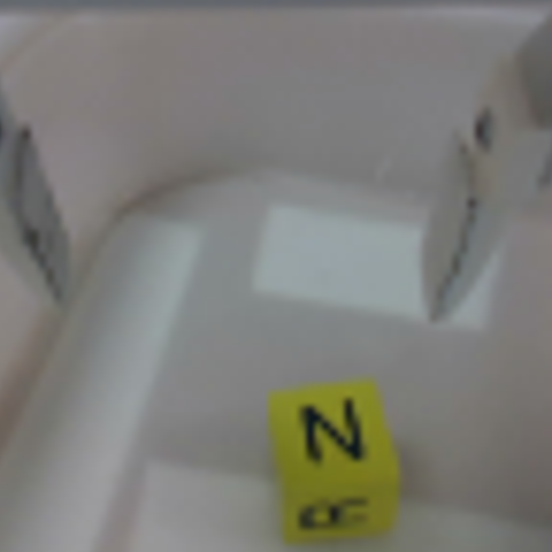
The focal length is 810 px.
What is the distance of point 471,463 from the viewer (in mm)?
277

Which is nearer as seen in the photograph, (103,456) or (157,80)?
(103,456)

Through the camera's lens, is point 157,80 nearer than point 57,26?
No

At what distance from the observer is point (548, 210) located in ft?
1.16

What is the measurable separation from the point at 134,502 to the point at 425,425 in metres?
0.10

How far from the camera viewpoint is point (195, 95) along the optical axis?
342 millimetres

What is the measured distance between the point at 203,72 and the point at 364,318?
0.399 feet

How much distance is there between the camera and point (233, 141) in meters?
0.36

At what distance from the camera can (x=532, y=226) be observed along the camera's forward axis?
0.35m

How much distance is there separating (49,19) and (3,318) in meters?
0.11

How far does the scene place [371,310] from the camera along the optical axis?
320mm

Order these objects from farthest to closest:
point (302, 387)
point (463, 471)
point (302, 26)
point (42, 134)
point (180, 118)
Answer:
point (180, 118) > point (302, 26) > point (42, 134) > point (463, 471) > point (302, 387)

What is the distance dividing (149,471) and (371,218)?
0.487 feet

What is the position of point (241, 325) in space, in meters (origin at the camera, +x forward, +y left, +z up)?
(0.313, 0.013, -0.019)

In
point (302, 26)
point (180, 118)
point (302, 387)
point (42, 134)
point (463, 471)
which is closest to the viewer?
point (302, 387)

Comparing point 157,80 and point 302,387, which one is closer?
point 302,387

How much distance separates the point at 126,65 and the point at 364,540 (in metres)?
0.20

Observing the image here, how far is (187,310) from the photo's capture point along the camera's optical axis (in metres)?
0.32

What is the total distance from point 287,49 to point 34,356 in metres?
0.16

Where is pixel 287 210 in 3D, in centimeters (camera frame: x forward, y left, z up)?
(35.5, -0.5, 2.9)

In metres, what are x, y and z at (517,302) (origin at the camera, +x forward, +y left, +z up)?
(0.324, -0.096, -0.011)

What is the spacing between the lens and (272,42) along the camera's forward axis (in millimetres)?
326

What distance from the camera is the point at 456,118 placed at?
0.34 meters
